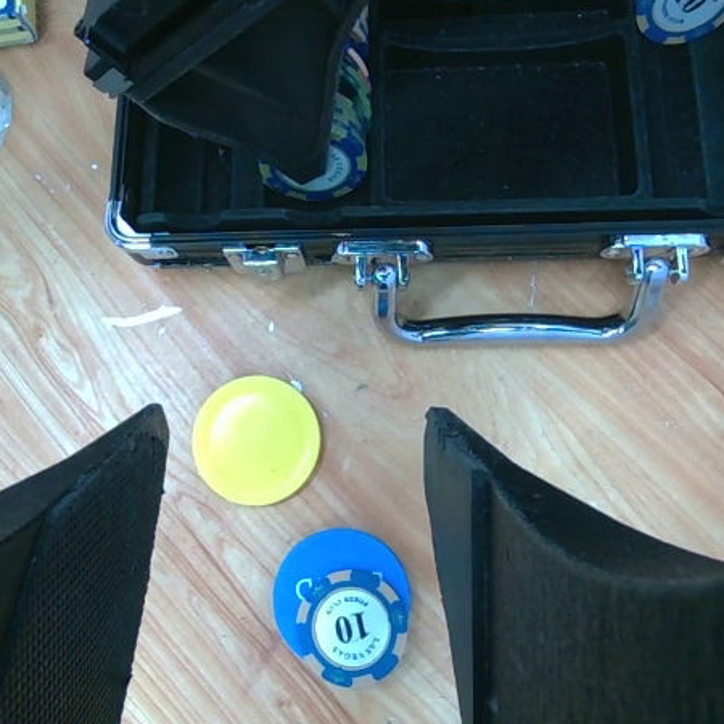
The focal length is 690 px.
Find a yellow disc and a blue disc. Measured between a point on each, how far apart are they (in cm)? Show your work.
Yellow disc: pixel (258, 433), depth ≈ 26.7 cm
Blue disc: pixel (338, 547), depth ≈ 25.6 cm
Offset across the image ≈ 5.1 cm
Depth offset = 26.7 − 25.6 = 1.1 cm
Total distance = √(offset across the image² + depth offset²) = √(5.1² + 1.1²) = 5.2 cm
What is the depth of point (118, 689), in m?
0.112
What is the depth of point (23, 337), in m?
0.290
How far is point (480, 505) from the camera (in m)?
0.095
